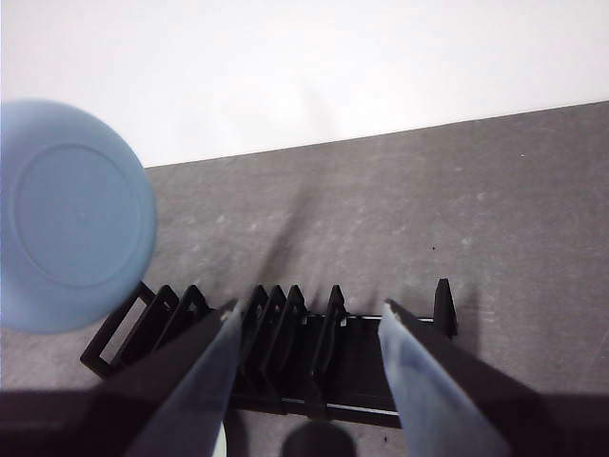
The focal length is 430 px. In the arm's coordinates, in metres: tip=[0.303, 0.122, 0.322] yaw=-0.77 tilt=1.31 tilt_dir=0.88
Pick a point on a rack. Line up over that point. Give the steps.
Rack: pixel (285, 353)
Going straight down, the gripper lands: below the picture
Error right in the picture ≈ -0.102 m
Error up in the picture ≈ 0.195 m
Picture right, in the arm's axes = (cos(yaw), sin(yaw)) = (cos(-0.77), sin(-0.77)) = (0.718, -0.696)
Picture up, in the arm's axes = (-sin(yaw), cos(yaw)) = (0.696, 0.718)
Move = error right × picture right + error up × picture up = -0.102 × (0.718, -0.696) + 0.195 × (0.696, 0.718) = (0.062, 0.211) m
Target = tip + move = (0.303, 0.122) + (0.062, 0.211) = (0.365, 0.333) m
Length of the move = √(0.062² + 0.211²) = 0.220 m
Lined up before moving (within 0.02 m)? 0.220 ≥ 0.02, so no
